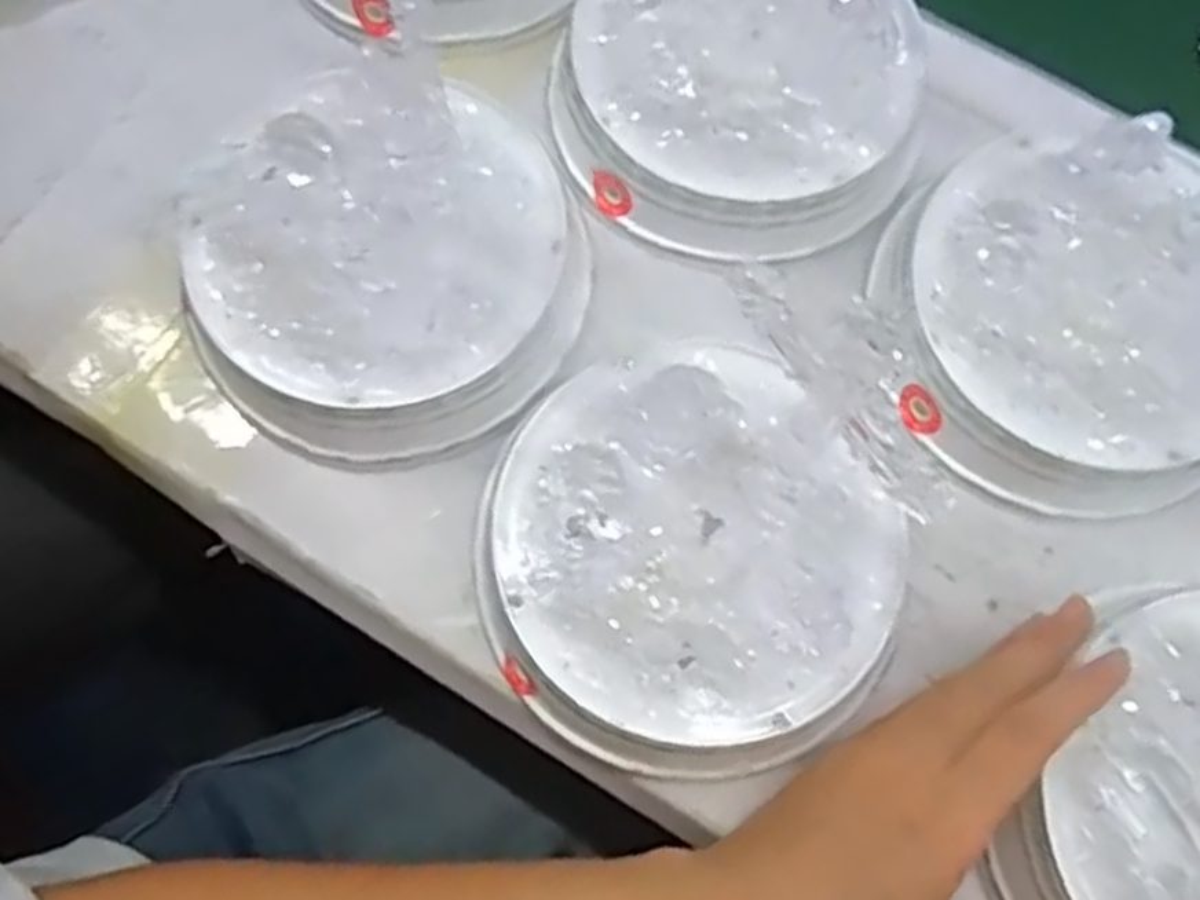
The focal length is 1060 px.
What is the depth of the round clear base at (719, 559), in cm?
35.7
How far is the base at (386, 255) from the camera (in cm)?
39.4
